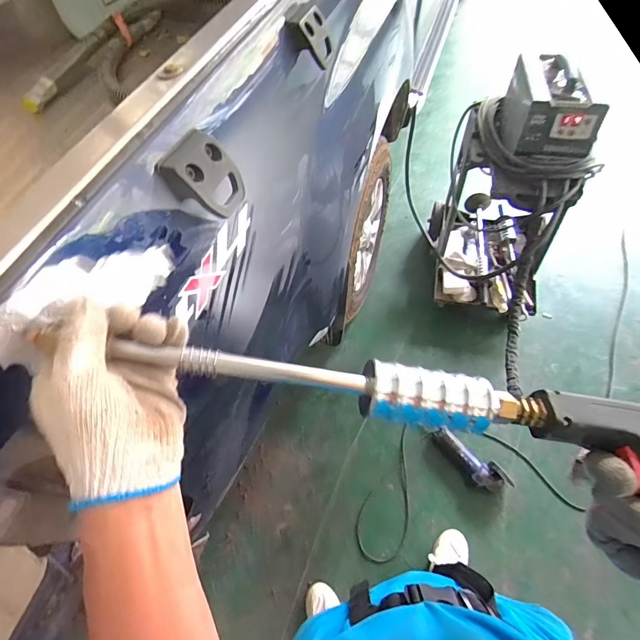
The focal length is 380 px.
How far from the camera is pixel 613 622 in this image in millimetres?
1039

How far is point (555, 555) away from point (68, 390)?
147.2cm

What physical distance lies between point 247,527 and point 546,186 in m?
1.420

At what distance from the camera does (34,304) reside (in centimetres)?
30.6

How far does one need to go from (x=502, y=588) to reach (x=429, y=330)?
90.3 centimetres

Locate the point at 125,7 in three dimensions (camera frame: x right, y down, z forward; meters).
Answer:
(-0.736, -1.179, 1.436)

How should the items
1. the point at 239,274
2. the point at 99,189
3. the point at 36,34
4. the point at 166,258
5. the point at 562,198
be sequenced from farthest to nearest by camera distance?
the point at 36,34
the point at 562,198
the point at 239,274
the point at 166,258
the point at 99,189

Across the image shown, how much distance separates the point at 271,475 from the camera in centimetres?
140.6

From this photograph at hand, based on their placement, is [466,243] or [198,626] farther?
[466,243]

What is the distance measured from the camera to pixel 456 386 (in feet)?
0.956

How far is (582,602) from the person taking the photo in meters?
1.094

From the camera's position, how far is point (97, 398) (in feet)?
0.739

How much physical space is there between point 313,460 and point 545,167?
121.9cm

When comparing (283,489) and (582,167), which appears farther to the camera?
(283,489)

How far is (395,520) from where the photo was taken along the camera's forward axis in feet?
4.248

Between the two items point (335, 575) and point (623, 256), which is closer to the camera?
point (335, 575)

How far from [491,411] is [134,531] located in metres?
0.264

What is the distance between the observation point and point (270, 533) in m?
1.313

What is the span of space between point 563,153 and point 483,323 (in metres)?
0.697

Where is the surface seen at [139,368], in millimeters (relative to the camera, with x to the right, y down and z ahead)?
(-136, 37, 287)

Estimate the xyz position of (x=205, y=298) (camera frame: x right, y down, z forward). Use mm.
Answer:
(-147, -27, 486)

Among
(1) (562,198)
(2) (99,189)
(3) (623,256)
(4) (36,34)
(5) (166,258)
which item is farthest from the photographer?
(3) (623,256)

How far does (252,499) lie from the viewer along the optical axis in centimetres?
136.6
